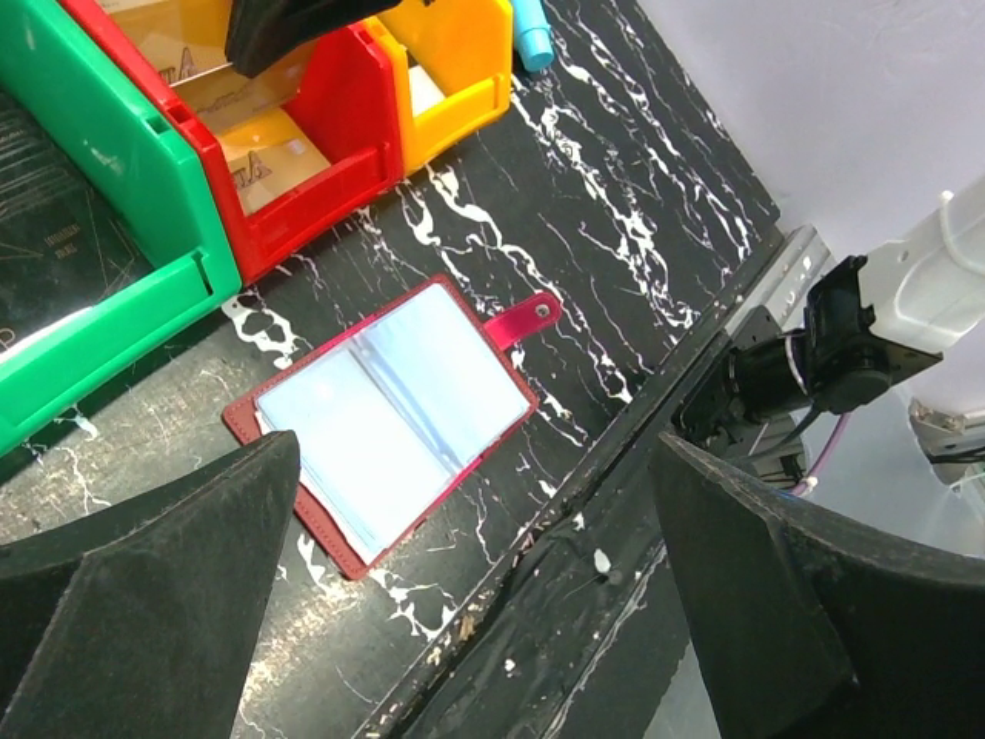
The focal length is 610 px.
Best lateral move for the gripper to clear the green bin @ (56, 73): right.
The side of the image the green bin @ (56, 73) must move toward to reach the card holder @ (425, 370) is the right.
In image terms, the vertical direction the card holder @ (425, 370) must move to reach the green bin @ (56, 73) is up.
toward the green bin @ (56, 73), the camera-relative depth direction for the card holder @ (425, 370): closer
